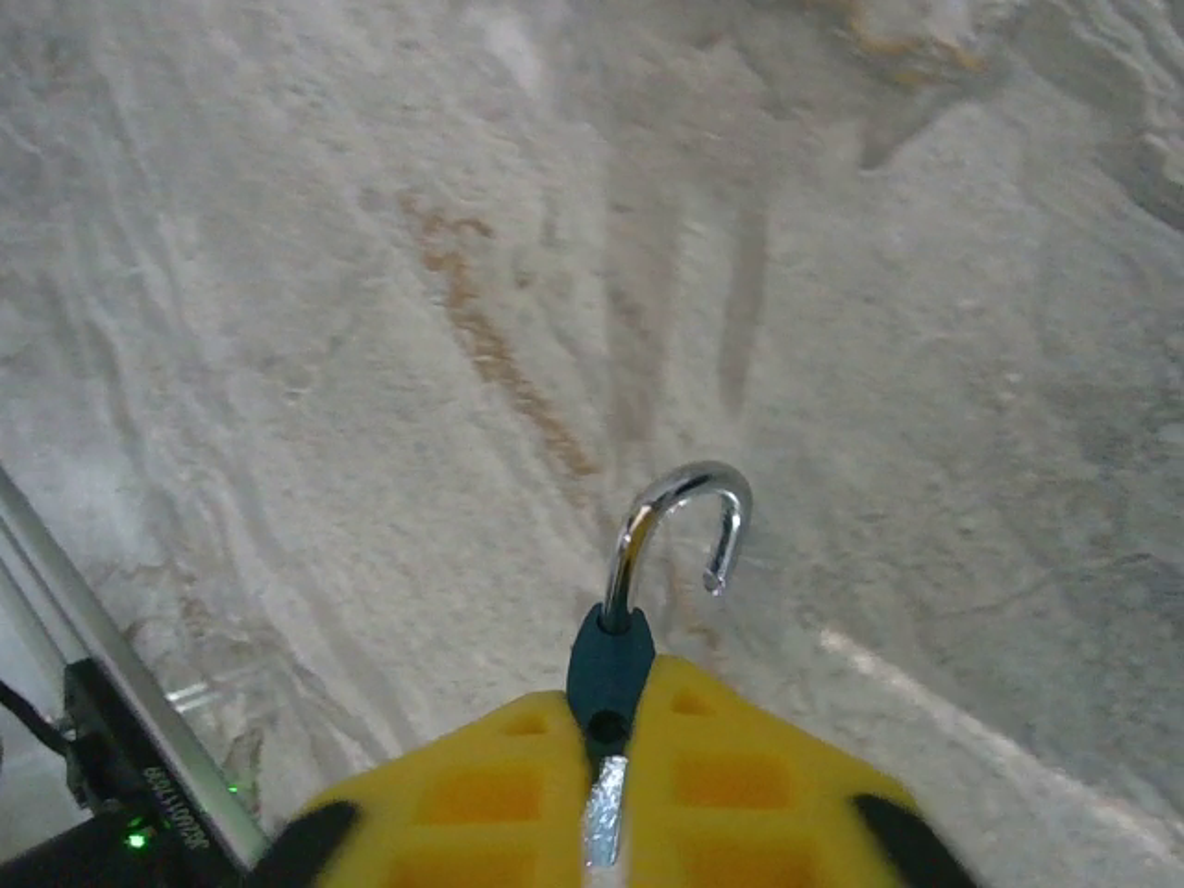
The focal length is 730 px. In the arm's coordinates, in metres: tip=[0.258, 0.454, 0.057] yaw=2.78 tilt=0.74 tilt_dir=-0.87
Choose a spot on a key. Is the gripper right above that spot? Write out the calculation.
Key: pixel (605, 668)
Spot straight below the gripper: (726, 639)
Offset right in the picture ≈ 0.001 m
Offset up in the picture ≈ 0.007 m (measured parallel to the ground, though from here the point appears below the landing spot)
Picture right, in the arm's axes = (cos(yaw), sin(yaw)) = (cos(2.78), sin(2.78)) = (-0.935, 0.354)
Picture up, in the arm's axes = (-sin(yaw), cos(yaw)) = (-0.354, -0.935)
Move = offset right × picture right + offset up × picture up = 0.001 × (-0.935, 0.354) + 0.007 × (-0.354, -0.935) = (-0.003, -0.006) m
Goal = tip + move = (0.258, 0.454) + (-0.003, -0.006) = (0.255, 0.448) m
Length of the move = √((-0.003)² + (-0.006)²) = 0.007 m
Lined up (within 0.02 m)? 0.007 < 0.02, so yes
